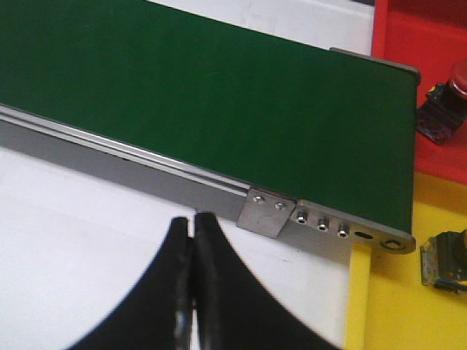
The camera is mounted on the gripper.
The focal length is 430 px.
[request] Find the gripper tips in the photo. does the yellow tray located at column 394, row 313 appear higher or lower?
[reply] In the photo, the yellow tray located at column 394, row 313 appears lower than the gripper tips.
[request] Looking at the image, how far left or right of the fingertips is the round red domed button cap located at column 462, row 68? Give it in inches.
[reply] From here, 8.7 inches to the right.
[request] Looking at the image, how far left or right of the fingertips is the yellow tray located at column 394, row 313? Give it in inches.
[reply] From here, 5.8 inches to the right.
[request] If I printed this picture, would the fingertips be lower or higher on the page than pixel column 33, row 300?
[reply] The fingertips are higher in the picture.
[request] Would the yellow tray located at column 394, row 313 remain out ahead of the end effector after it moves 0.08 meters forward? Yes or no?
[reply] Yes.
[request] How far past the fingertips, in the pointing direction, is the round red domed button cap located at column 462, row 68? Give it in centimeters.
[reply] Roughly 25.9 centimeters ahead of the tips.
